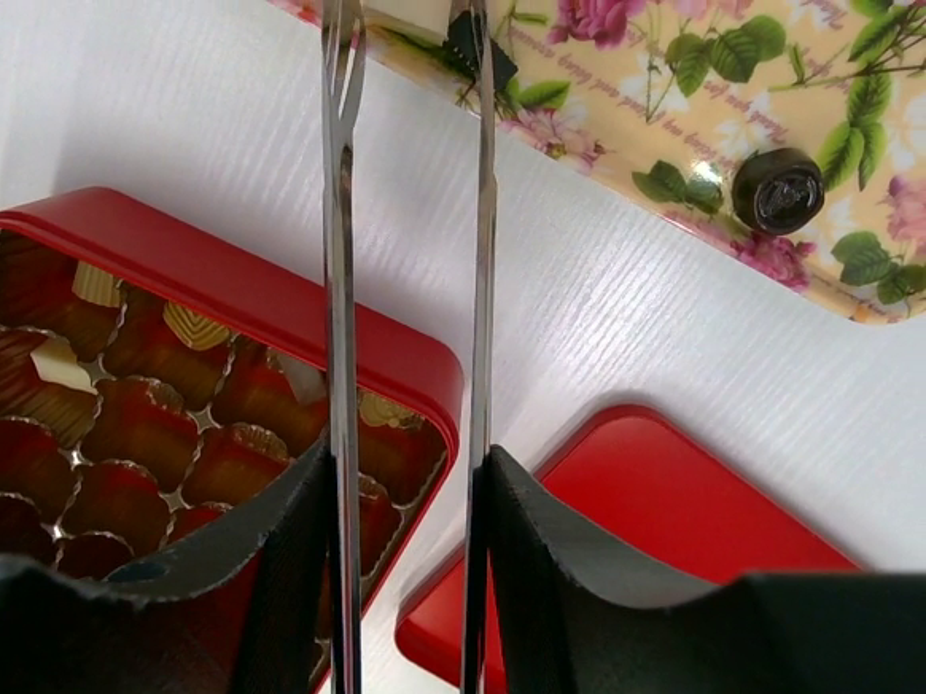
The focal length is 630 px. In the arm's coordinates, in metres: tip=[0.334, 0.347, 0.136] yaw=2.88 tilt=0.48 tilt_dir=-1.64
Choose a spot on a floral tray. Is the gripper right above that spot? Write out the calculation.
Floral tray: pixel (651, 96)
Going straight down, the gripper lands at: (441, 313)
Error right in the image ≈ 0.070 m
Error up in the image ≈ 0.081 m
Image right, in the arm's axes = (cos(yaw), sin(yaw)) = (cos(2.88), sin(2.88)) = (-0.966, 0.259)
Image up, in the arm's axes = (-sin(yaw), cos(yaw)) = (-0.259, -0.966)
Move = error right × image right + error up × image up = 0.070 × (-0.966, 0.259) + 0.081 × (-0.259, -0.966) = (-0.089, -0.060) m
Target = tip + move = (0.334, 0.347) + (-0.089, -0.060) = (0.245, 0.287) m
Distance to move = √((-0.089)² + (-0.060)²) = 0.107 m
Lined up (within 0.02 m)? 0.107 ≥ 0.02, so no
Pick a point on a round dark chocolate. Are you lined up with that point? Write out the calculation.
Round dark chocolate: pixel (778, 183)
Going straight down, the gripper lands at: (441, 313)
Error right in the image ≈ 0.114 m
Error up in the image ≈ 0.054 m
Image right, in the arm's axes = (cos(yaw), sin(yaw)) = (cos(2.88), sin(2.88)) = (-0.966, 0.259)
Image up, in the arm's axes = (-sin(yaw), cos(yaw)) = (-0.259, -0.966)
Move = error right × image right + error up × image up = 0.114 × (-0.966, 0.259) + 0.054 × (-0.259, -0.966) = (-0.124, -0.023) m
Target = tip + move = (0.334, 0.347) + (-0.124, -0.023) = (0.210, 0.324) m
Distance to move = √((-0.124)² + (-0.023)²) = 0.126 m
Lined up (within 0.02 m)? 0.126 ≥ 0.02, so no
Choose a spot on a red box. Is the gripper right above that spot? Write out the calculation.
Red box: pixel (23, 489)
Going straight down, the gripper lands at: (441, 313)
Error right in the image ≈ -0.178 m
Error up in the image ≈ -0.075 m
Image right, in the arm's axes = (cos(yaw), sin(yaw)) = (cos(2.88), sin(2.88)) = (-0.966, 0.259)
Image up, in the arm's axes = (-sin(yaw), cos(yaw)) = (-0.259, -0.966)
Move = error right × image right + error up × image up = -0.178 × (-0.966, 0.259) + (-0.075) × (-0.259, -0.966) = (0.191, 0.026) m
Target = tip + move = (0.334, 0.347) + (0.191, 0.026) = (0.525, 0.373) m
Distance to move = √(0.191² + 0.026²) = 0.193 m
Lined up (within 0.02 m)? 0.193 ≥ 0.02, so no
